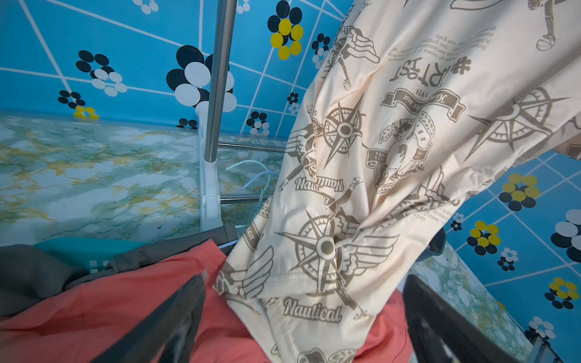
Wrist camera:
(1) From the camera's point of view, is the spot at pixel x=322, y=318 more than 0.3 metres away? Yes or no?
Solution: No.
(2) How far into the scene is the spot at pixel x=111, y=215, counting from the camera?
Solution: Approximately 33.0 centimetres.
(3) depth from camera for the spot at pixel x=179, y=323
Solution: Approximately 7.8 centimetres.
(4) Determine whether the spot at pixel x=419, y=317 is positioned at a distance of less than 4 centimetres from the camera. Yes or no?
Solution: No.
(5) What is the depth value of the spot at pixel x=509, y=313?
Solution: Approximately 60.2 centimetres.
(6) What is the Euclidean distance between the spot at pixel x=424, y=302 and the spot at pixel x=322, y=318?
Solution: Approximately 13.6 centimetres.
